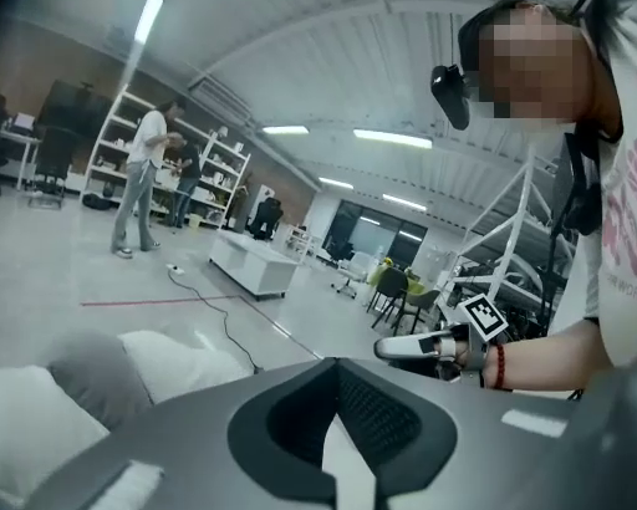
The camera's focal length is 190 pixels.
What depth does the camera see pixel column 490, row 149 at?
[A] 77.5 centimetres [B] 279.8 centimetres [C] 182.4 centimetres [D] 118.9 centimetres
[C]
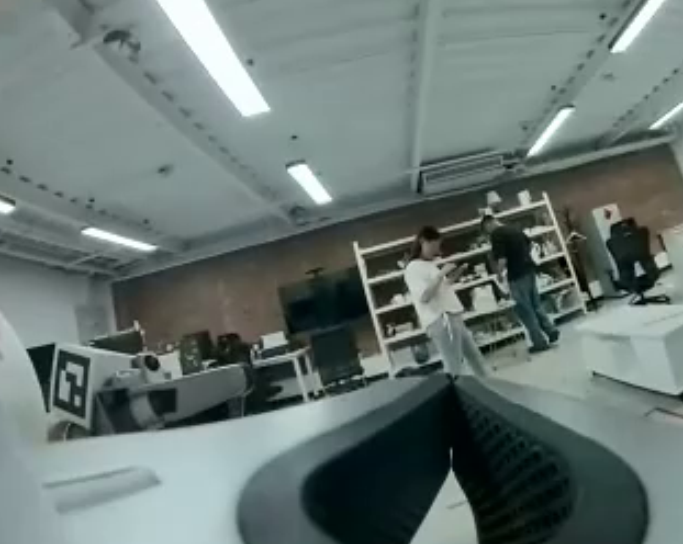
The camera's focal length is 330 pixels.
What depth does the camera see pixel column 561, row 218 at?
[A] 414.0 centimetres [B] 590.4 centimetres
[A]
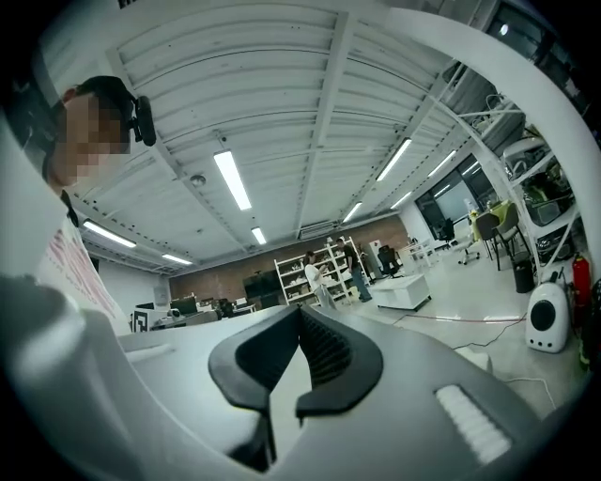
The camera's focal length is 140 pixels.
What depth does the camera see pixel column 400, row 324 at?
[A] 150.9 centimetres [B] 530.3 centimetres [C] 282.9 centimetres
[A]
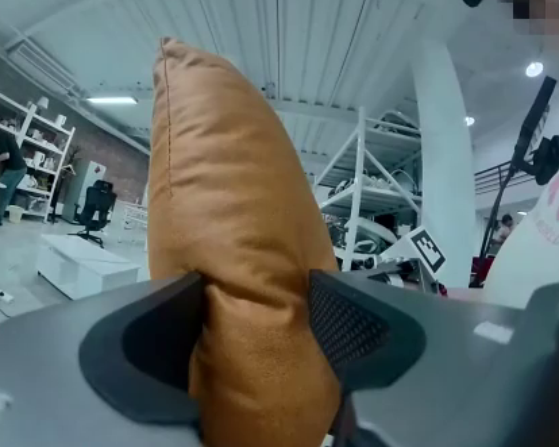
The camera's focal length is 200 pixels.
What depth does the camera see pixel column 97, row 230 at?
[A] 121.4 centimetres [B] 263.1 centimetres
[B]
